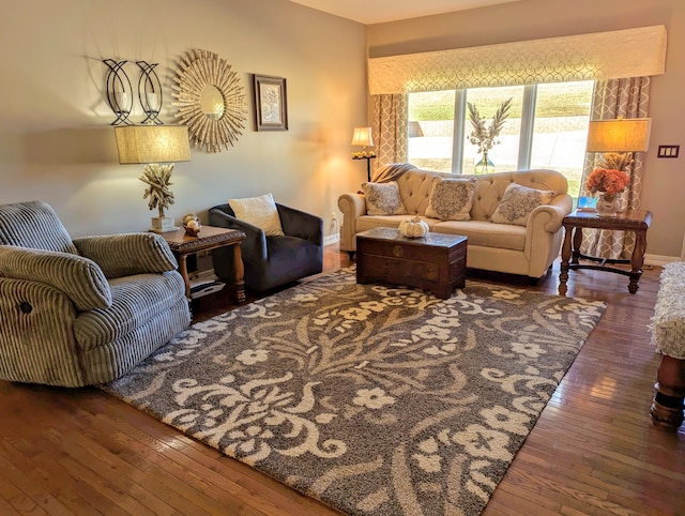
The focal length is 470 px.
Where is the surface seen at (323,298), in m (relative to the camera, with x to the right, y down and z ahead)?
(-0.15, 0.33, 3.85)

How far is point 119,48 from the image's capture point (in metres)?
3.51

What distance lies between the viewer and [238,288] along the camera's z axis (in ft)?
12.4

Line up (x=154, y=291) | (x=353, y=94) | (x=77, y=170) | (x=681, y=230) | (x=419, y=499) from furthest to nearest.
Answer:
(x=353, y=94) → (x=681, y=230) → (x=77, y=170) → (x=154, y=291) → (x=419, y=499)

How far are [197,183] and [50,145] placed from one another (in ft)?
4.00

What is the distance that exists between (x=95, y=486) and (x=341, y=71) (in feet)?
16.7

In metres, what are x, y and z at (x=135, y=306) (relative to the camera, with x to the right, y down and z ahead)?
(-1.14, 0.27, 2.60)

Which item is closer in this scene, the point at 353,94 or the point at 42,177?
the point at 42,177

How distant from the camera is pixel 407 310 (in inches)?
139

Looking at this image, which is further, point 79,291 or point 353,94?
point 353,94

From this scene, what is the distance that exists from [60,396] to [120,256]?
87cm

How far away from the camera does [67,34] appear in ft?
10.5

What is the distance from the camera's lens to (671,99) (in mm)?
4402

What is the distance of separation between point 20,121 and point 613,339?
406cm

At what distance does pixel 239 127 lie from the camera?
177 inches

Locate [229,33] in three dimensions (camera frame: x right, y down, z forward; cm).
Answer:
(-102, -203, 428)

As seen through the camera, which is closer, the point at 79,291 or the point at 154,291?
the point at 79,291

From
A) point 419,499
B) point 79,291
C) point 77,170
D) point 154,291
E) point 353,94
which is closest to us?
point 419,499

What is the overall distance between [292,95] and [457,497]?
171 inches

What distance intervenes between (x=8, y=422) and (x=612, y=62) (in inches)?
215

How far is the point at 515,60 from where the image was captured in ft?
16.7

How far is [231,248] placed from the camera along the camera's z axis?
3877 mm

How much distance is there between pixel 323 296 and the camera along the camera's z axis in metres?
3.90
